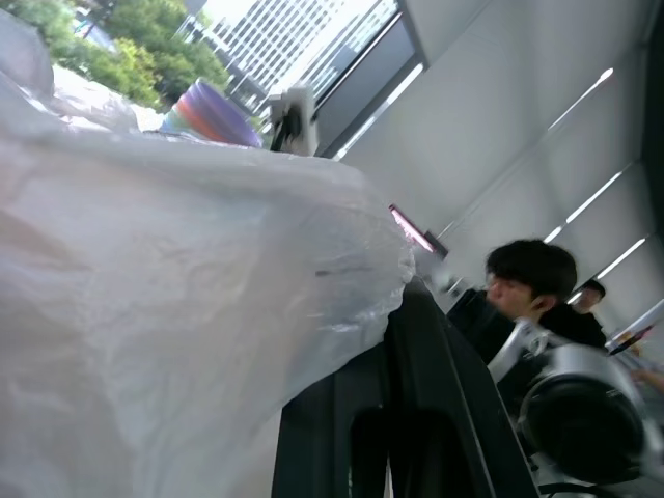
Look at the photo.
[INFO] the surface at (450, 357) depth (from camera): 0.064 meters
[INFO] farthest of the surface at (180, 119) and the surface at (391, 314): the surface at (180, 119)
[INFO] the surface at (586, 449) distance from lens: 0.233 meters
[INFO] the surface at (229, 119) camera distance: 0.596 meters
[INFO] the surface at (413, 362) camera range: 0.062 meters
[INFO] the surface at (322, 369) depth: 0.065 meters
